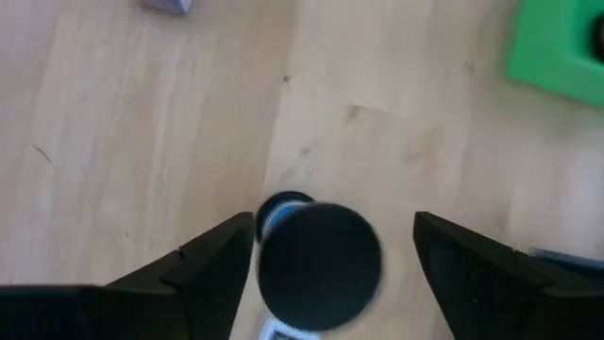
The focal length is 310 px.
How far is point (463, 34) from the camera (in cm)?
22.8
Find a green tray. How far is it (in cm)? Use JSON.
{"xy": [557, 47], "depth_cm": 19.1}
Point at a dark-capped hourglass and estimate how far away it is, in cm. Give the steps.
Position in the image: (318, 267)
Edges: (258, 264), (381, 264)
Size in pixels = 381 - 258 = 123 px
Actual size ≈ 4.3 cm
Depth = focal length × actual size / size in pixels = 310 × 4.3 / 123 = 10.8 cm
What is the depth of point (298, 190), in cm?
20.5
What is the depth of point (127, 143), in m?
0.187
